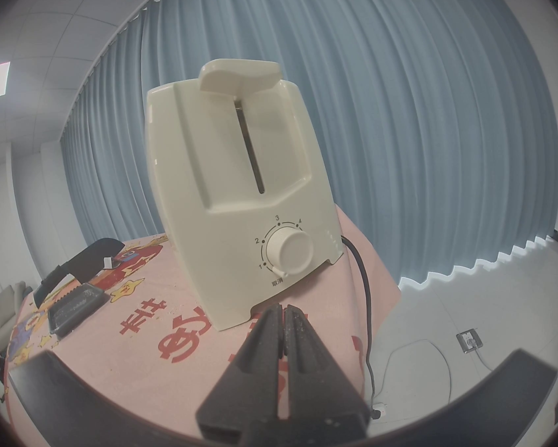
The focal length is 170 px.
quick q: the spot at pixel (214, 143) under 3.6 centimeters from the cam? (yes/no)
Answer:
no
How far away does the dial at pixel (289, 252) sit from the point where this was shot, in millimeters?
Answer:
102 millimeters
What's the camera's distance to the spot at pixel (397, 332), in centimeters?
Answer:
68.4 centimeters
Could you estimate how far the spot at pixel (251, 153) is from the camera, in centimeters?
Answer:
10.5 centimeters
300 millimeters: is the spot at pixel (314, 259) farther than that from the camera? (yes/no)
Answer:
no
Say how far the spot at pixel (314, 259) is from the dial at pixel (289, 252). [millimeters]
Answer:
34 millimeters
